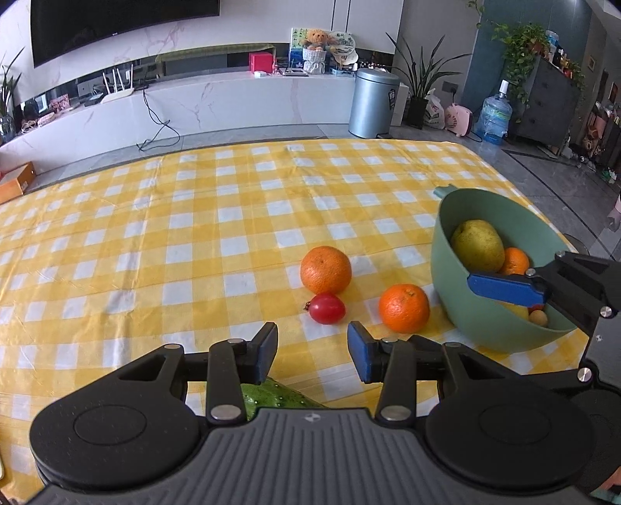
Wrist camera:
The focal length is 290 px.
[request] If the aim is to nudge the yellow-green fruit at (477, 246) so it ends up nearer the tomato at (326, 309), should the gripper contact the yellow-green fruit at (477, 246) on its left or right side from the camera's perspective?
[reply] right
[request] If the arm swaps the places of the yellow-green fruit at (477, 246) and the tomato at (326, 309), which way does the tomato at (326, 309) travel in the image, right or left?
[reply] right
[request] With pixel x increasing to the right, is the yellow-and-white checked cloth at (188, 248)'s x-coordinate minus the image centre's x positive or negative?
[reply] negative
